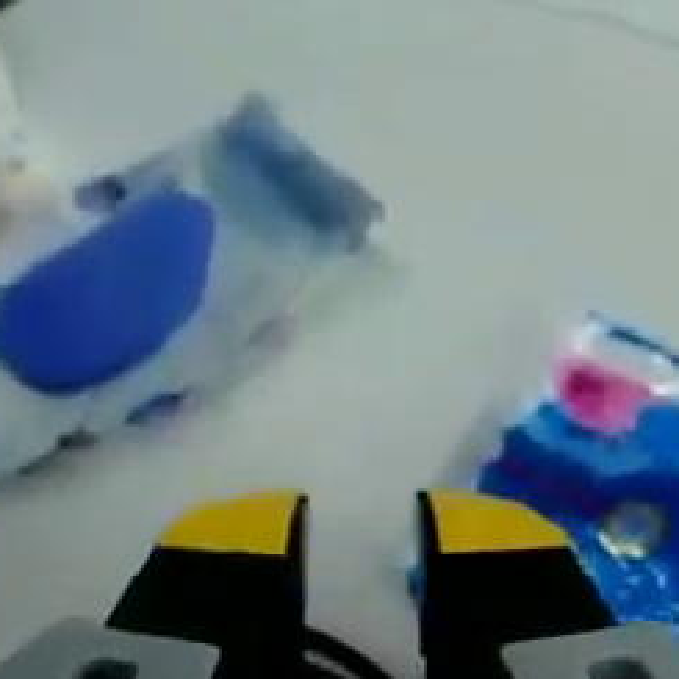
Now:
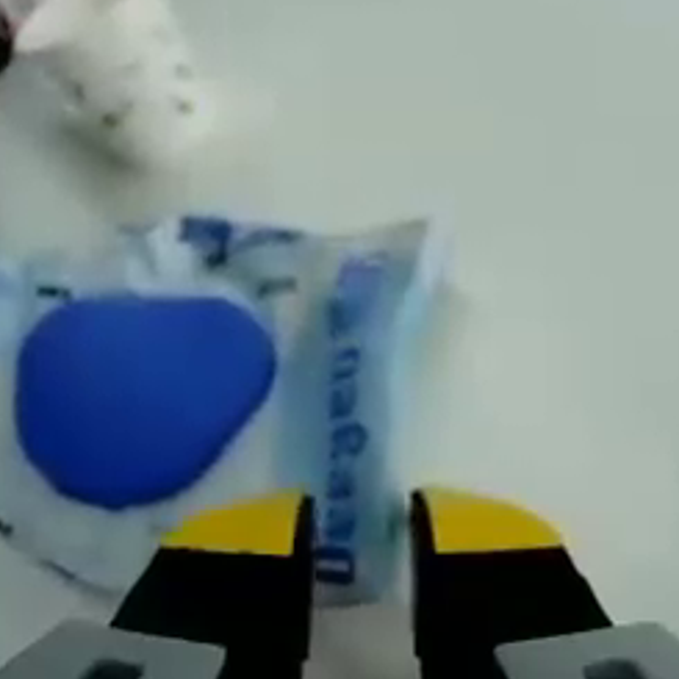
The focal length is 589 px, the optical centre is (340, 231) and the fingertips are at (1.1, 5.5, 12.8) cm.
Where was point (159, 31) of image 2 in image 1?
[1, 104]
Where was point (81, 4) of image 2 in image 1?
out of view
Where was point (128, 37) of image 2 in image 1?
out of view
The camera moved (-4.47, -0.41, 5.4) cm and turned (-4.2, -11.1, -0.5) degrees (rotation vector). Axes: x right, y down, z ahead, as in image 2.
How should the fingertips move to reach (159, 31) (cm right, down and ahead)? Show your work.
Match in image 1: (1, 104)
Lens distortion: too large to triangulate
Depth ≈ 21.5 cm
Right of the camera ≈ -7.2 cm
Down from the camera ≈ -7.9 cm
From the fingertips = (right, down, depth) - fingertips = (-7.2, -7.9, 21.5) - (1.1, 5.5, 12.8) = (-8.3, -13.4, 8.7) cm
If I closed now, would that point be between the fingertips? no
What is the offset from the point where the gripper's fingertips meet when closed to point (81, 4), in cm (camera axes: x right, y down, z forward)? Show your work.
Match in image 1: out of view, so can't triangulate
Depth ≈ 23.9 cm
Right of the camera ≈ -12.0 cm
Down from the camera ≈ -10.5 cm
From the fingertips = (right, down, depth) - fingertips = (-12.0, -10.5, 23.9) - (1.1, 5.5, 12.8) = (-13.1, -16.0, 11.1) cm
If I closed now, would that point be between the fingertips? no
